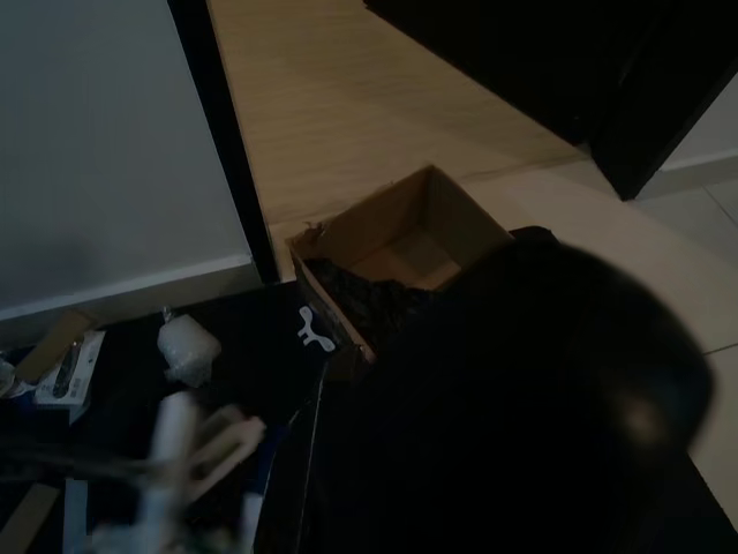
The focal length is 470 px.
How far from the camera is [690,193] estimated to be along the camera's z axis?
91.7 centimetres

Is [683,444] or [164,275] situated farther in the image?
[164,275]

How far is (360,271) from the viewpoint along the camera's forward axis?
75.4 cm

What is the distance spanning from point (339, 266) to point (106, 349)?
0.354m

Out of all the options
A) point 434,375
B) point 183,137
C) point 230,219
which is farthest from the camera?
point 230,219

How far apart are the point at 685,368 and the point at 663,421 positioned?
0.014m

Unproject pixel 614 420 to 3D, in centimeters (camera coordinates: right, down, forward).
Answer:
(5.5, 3.4, 10.3)

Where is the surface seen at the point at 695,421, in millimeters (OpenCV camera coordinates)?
(73, 34, 103)

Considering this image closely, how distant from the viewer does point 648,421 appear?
0.331 feet

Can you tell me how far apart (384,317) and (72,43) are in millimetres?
449

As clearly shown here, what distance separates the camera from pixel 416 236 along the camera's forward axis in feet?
2.641

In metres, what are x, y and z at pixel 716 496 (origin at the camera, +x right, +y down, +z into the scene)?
(0.465, 0.302, 0.617)

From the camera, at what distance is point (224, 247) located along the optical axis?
0.648 m

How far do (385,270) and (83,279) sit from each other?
0.431m

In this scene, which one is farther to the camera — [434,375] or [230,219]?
[230,219]

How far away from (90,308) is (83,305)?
0.012 metres

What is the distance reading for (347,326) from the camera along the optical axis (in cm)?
56.0

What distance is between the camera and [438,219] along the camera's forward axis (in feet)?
2.505

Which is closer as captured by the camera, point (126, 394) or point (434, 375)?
point (434, 375)

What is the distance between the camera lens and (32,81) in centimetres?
39.5

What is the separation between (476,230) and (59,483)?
25.40 inches

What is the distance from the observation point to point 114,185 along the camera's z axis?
50.8 centimetres

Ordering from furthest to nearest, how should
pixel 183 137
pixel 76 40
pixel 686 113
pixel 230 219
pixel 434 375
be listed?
pixel 686 113, pixel 230 219, pixel 183 137, pixel 76 40, pixel 434 375
